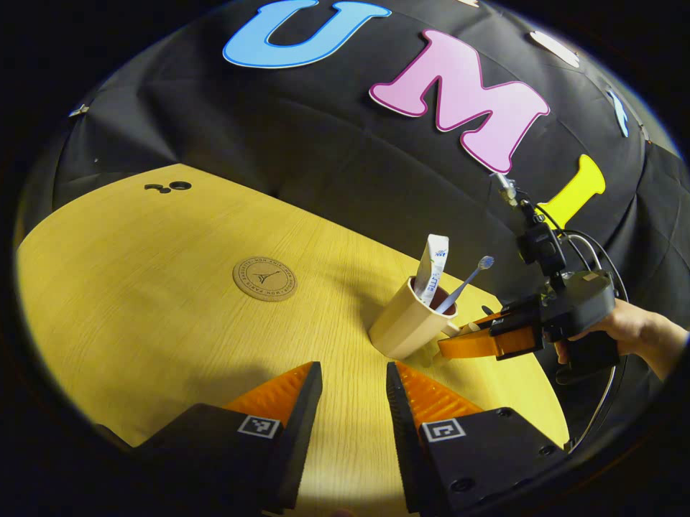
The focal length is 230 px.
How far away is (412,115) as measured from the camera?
348mm

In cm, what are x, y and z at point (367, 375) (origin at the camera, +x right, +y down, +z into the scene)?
(2.4, 15.1, 23.1)

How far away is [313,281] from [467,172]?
1.325 feet

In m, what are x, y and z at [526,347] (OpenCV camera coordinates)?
(0.178, 0.100, 0.159)

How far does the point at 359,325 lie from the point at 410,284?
10.1 centimetres

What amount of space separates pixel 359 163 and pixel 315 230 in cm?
18.9

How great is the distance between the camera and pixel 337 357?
0.786ft

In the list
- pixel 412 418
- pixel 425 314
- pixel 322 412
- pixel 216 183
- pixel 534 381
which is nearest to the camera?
pixel 412 418

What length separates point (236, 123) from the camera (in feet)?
1.279

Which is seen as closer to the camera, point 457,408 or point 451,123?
point 457,408

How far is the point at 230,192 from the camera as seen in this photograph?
0.463 meters

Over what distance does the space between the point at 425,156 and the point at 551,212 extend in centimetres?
39.7

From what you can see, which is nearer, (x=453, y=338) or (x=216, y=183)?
(x=453, y=338)

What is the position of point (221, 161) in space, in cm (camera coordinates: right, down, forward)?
(-30.8, -27.2, 46.1)

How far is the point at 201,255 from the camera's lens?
27.5 centimetres

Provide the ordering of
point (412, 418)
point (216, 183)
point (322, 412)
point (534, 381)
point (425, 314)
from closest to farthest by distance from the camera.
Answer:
point (412, 418)
point (322, 412)
point (425, 314)
point (534, 381)
point (216, 183)

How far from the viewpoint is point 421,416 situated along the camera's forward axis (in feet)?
0.251

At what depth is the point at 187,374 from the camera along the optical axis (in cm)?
14.2

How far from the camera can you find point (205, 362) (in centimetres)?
16.3

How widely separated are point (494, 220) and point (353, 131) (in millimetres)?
405

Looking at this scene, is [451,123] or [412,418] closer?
[412,418]

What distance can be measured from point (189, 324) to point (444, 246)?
29.2cm

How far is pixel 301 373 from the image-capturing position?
0.123 meters
